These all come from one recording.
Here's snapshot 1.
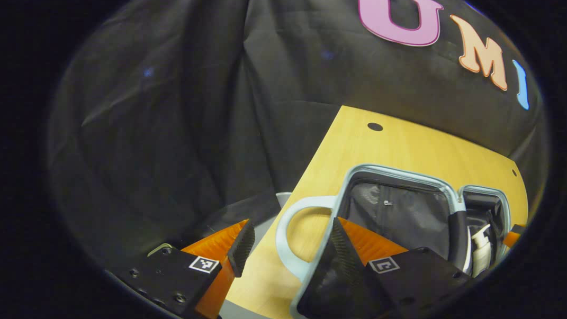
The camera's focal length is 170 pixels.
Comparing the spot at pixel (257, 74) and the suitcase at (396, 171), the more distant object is the spot at pixel (257, 74).
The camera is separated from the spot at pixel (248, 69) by 54.0 cm.
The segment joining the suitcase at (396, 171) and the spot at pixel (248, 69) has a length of 60.0 cm.
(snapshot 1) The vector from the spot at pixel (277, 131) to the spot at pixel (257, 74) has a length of 30.4 cm.
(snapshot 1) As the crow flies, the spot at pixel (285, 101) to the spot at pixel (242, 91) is 18.3 cm.
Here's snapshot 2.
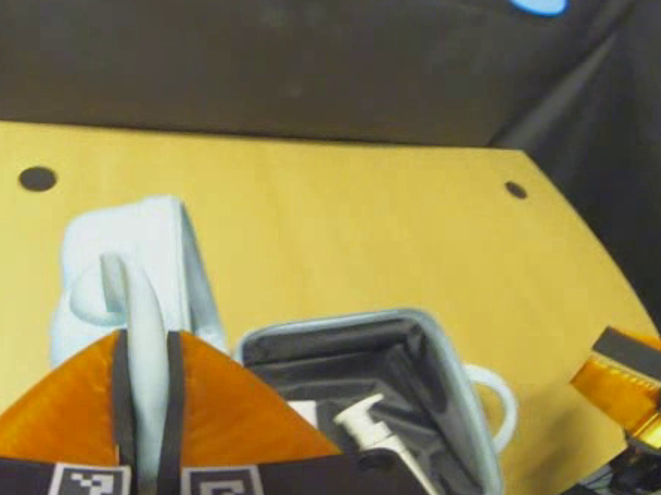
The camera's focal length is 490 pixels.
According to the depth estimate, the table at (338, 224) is 67.0 cm from the camera.
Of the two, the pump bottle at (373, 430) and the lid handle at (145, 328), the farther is the pump bottle.
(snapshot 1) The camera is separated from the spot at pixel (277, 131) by 76.1 cm.
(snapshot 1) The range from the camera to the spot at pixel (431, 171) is 31.5 cm.
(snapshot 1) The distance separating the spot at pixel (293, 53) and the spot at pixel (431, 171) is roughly 63.2 cm.
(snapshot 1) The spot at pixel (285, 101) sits 65.5 cm from the camera.
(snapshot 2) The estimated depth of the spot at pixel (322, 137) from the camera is 80.9 cm.
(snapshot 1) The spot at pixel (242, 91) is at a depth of 57.1 cm.
